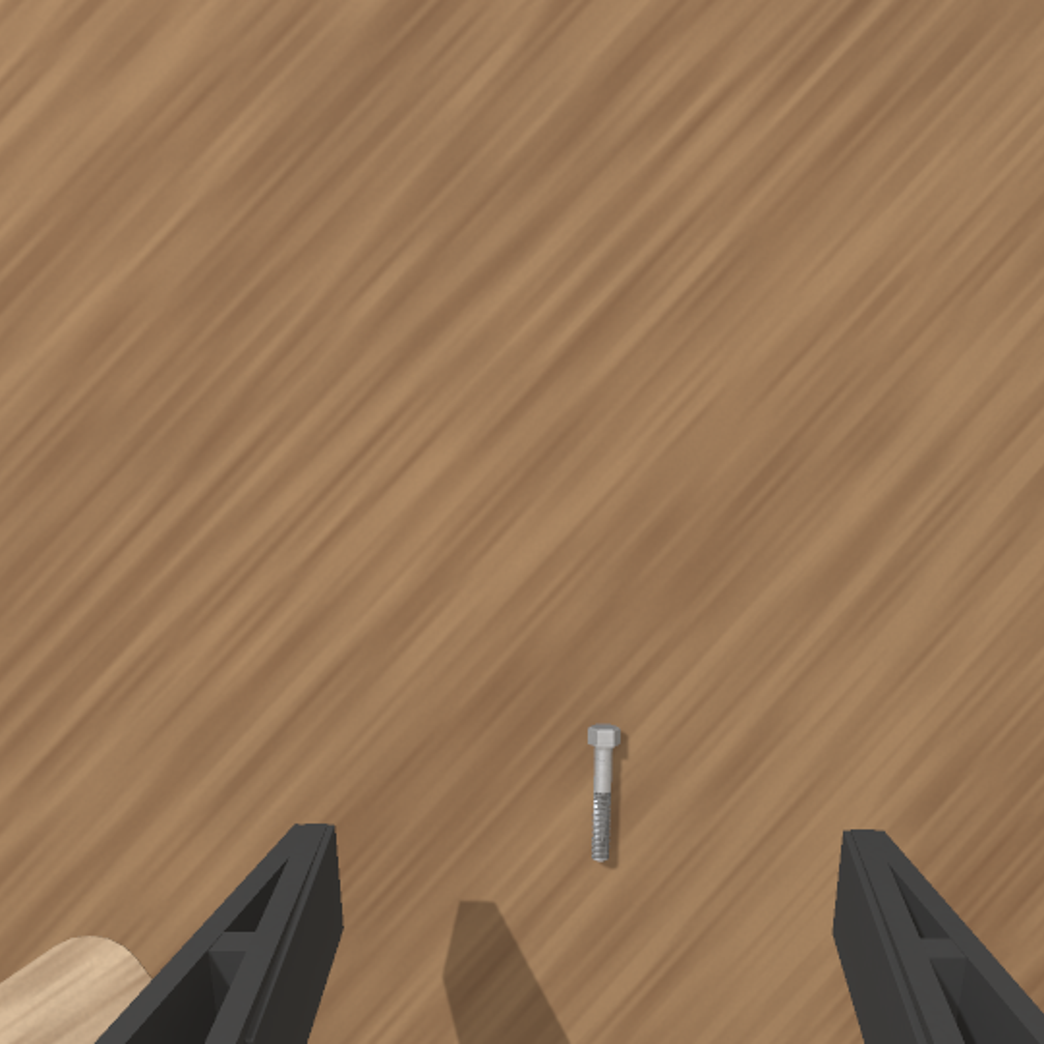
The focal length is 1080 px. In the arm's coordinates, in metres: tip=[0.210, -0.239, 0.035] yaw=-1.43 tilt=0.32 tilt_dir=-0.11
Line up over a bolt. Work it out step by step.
Bolt: at (602, 785)
Spot straight below the gripper: (573, 805)
Error right in the picture ≈ 0.005 m
Error up in the picture ≈ 0.004 m
Picture right, in the arm's axes = (cos(yaw), sin(yaw)) = (cos(-1.43), sin(-1.43)) = (0.140, -0.990)
Picture up, in the arm's axes = (-sin(yaw), cos(yaw)) = (0.990, 0.140)
Move = error right × picture right + error up × picture up = 0.005 × (0.140, -0.990) + 0.004 × (0.990, 0.140) = (0.005, -0.004) m
Target = tip + move = (0.210, -0.239) + (0.005, -0.004) = (0.215, -0.243) m
Distance to move = √(0.005² + (-0.004)²) = 0.006 m
Already lined up (within 0.02 m)? 0.006 < 0.02, so yes
